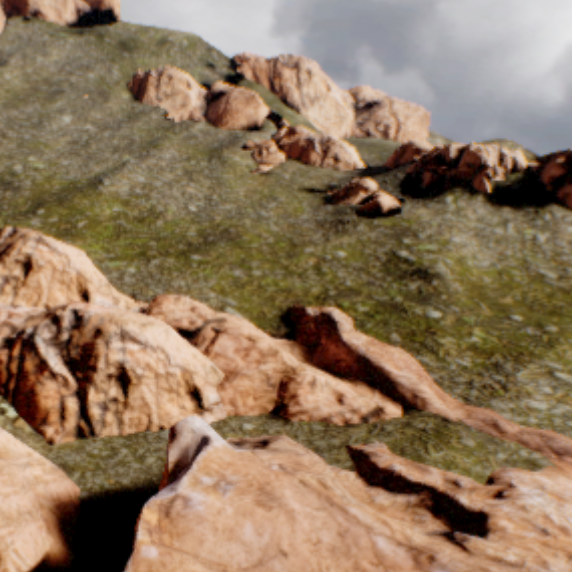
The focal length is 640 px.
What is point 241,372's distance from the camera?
140 ft

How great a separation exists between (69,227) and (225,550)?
5470 centimetres

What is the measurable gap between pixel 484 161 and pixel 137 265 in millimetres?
41257

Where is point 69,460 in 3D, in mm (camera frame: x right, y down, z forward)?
(-12249, 9898, 34044)

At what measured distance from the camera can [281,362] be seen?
43196 millimetres

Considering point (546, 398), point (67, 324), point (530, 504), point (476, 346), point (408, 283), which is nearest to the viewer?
point (530, 504)

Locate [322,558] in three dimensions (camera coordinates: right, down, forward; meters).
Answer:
(1.28, 9.64, 22.07)

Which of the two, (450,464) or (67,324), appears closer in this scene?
(450,464)

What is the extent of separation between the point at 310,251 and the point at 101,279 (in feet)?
79.7

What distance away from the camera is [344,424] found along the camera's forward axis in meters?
40.6

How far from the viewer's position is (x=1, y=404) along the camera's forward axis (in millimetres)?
36462

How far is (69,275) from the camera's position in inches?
1954

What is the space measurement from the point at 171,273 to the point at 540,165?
46361mm

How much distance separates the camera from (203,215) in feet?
253

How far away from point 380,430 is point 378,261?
29.0m

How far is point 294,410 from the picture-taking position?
40.8 meters

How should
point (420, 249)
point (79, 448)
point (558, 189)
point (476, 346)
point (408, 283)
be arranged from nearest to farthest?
point (79, 448) < point (476, 346) < point (408, 283) < point (420, 249) < point (558, 189)

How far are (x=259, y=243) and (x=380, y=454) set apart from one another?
124ft

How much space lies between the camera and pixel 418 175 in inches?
3278

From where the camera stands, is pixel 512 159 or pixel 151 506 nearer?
pixel 151 506

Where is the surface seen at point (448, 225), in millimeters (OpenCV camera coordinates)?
(16424, -5703, 73974)

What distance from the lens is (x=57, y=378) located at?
3695cm

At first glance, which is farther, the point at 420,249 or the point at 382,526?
the point at 420,249
